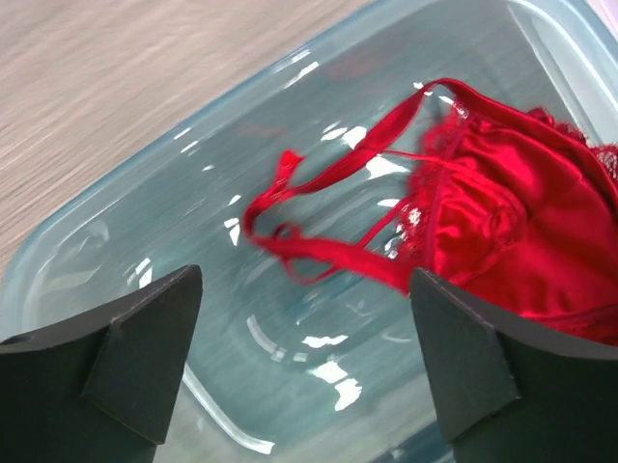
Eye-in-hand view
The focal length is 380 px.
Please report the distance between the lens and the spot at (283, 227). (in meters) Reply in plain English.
Roughly 0.270 meters.
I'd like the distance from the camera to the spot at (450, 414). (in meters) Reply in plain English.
It's about 0.106 meters away.
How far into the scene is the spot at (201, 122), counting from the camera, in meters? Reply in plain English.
About 0.196 meters from the camera.
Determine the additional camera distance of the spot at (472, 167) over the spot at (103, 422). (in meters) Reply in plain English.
0.171 meters behind.
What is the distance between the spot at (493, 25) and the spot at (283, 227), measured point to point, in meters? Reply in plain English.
Straight line: 0.209 meters.
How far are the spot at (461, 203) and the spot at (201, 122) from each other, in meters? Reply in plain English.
Estimated: 0.174 meters.
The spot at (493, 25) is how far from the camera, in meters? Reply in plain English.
Around 0.269 meters.
